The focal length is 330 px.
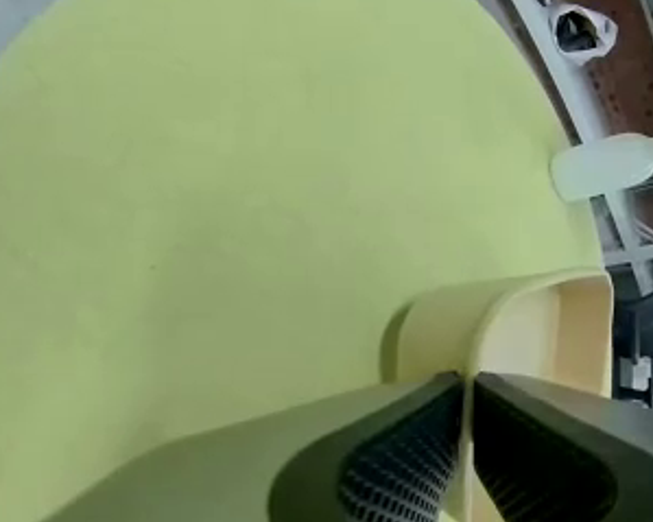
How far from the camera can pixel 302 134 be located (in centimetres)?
15.6

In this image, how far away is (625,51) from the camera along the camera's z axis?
41.28 inches

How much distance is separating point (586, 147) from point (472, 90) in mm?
167

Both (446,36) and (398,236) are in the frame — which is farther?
(446,36)

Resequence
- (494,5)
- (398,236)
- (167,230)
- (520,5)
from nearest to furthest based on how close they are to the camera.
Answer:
(167,230) < (398,236) < (520,5) < (494,5)

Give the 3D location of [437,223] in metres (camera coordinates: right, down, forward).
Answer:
(0.069, -0.023, 0.201)

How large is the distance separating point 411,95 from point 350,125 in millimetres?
63

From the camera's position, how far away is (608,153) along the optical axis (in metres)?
0.250

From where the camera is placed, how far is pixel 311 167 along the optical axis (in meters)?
0.157

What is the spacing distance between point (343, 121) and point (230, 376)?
5.08 inches

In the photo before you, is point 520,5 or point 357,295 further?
point 520,5

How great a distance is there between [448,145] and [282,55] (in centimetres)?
12.8

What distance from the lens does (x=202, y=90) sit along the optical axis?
0.434 ft

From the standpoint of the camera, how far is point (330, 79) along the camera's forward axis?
0.165 m

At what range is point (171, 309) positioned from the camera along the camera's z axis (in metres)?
0.123

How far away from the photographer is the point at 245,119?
142 millimetres

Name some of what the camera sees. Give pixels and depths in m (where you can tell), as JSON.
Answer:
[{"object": "table", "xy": [199, 171], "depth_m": 0.131}, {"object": "container", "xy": [527, 315]}]

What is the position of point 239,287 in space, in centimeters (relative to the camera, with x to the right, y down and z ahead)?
(-3.4, 1.0, 13.6)
